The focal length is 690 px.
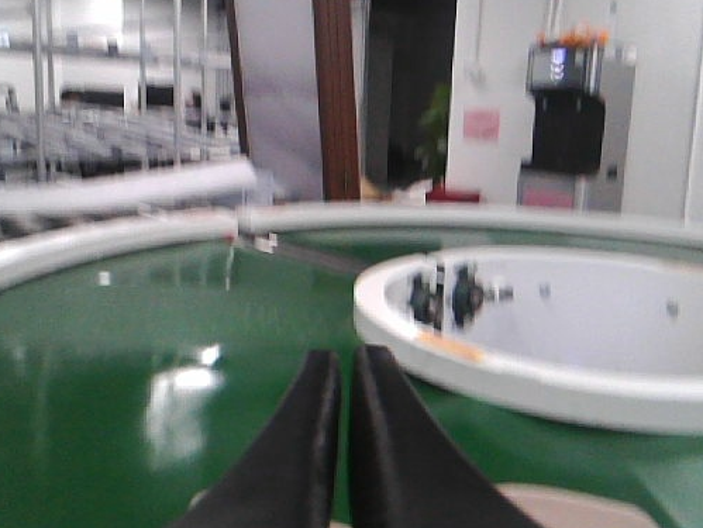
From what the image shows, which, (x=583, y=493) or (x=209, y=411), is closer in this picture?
(x=583, y=493)

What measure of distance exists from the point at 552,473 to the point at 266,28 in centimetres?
184.3

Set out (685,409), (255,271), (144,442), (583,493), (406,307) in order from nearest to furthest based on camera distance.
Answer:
(583,493) < (144,442) < (685,409) < (406,307) < (255,271)

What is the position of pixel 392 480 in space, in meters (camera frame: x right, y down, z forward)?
(0.005, 0.026, 0.084)

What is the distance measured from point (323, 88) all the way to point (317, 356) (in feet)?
6.357

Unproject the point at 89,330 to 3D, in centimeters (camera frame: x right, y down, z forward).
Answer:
(-30.6, 7.7, 82.1)

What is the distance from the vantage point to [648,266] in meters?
1.136

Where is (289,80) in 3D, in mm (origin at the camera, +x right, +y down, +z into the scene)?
(-190, -559, 2090)

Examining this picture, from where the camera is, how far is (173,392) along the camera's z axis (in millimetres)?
664

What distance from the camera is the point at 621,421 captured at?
0.623m

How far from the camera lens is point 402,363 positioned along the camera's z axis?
73.2 centimetres

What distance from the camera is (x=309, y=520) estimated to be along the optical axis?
7.8 cm

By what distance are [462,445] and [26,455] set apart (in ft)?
1.127

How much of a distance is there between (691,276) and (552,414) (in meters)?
0.577

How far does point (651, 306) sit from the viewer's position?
112.8cm

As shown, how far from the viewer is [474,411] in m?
0.655

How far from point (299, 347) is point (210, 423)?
202 mm

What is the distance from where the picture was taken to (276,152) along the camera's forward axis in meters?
2.221

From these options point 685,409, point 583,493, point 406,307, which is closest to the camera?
point 583,493

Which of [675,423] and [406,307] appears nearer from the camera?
[675,423]

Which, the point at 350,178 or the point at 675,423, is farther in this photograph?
the point at 350,178

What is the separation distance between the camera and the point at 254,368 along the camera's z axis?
2.392 ft

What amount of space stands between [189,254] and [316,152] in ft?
2.991
